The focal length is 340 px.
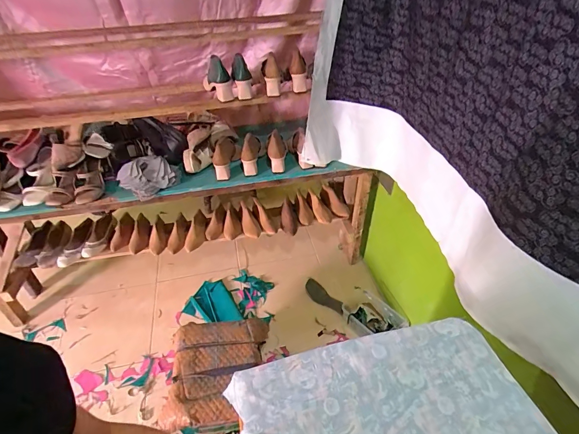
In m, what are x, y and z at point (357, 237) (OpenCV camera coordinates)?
(0.324, 0.096, 1.636)

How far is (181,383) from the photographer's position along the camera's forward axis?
103.8 centimetres

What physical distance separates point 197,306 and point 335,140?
973 millimetres

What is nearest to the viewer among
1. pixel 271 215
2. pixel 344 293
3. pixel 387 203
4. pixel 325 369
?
pixel 325 369

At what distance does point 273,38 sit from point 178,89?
1.379ft

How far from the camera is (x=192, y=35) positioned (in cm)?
117.7

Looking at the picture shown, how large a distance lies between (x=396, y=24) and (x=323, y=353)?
41.24 inches

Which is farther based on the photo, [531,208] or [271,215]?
[271,215]

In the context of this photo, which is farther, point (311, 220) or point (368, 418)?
point (311, 220)

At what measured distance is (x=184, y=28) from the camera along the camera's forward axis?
117.0 centimetres

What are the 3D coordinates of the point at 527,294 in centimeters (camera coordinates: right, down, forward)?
(47.1, 15.3, 67.8)

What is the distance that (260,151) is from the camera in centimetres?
134.4

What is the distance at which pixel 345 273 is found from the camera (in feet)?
5.471

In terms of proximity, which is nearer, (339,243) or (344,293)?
(344,293)

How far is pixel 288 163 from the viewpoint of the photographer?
1398 mm

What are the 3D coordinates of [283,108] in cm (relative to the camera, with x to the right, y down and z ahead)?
(-2.8, -49.8, 157.6)

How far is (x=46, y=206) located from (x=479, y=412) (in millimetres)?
1368

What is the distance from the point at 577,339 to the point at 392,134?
2.897ft

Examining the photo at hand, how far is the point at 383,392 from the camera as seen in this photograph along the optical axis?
578mm

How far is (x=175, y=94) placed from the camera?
4.507 ft

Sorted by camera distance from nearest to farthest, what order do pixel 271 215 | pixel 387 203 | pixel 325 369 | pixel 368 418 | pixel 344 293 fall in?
pixel 368 418 < pixel 325 369 < pixel 387 203 < pixel 344 293 < pixel 271 215

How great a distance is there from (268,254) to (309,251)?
22.6 centimetres

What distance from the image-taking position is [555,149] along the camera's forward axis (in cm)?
56.3
